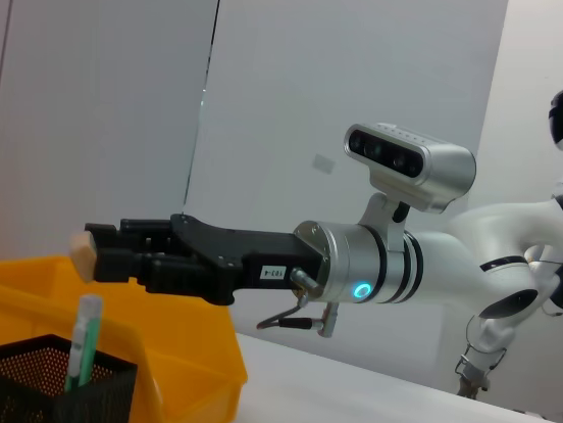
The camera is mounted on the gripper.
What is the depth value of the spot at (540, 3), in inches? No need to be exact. 101
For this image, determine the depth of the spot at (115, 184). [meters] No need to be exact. 0.76
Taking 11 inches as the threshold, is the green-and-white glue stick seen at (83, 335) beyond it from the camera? Yes.
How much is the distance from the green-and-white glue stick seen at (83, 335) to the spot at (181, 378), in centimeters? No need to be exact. 18
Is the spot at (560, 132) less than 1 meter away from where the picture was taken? No.
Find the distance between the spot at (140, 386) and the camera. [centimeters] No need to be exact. 41
